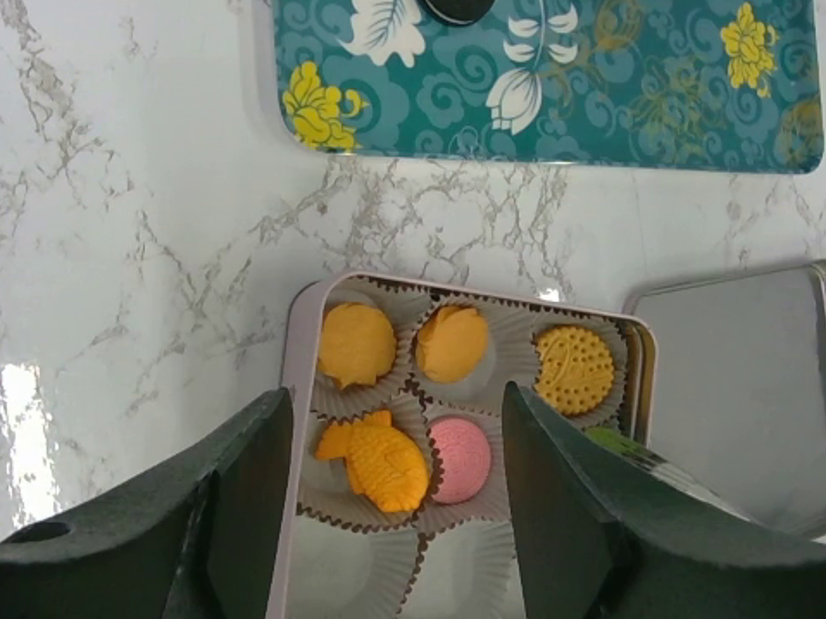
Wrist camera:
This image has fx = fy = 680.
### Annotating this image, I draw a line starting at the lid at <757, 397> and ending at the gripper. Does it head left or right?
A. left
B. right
A.

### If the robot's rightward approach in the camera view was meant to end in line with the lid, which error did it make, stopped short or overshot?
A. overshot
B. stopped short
B.

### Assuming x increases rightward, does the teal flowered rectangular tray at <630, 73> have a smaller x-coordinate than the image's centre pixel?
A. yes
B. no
B.

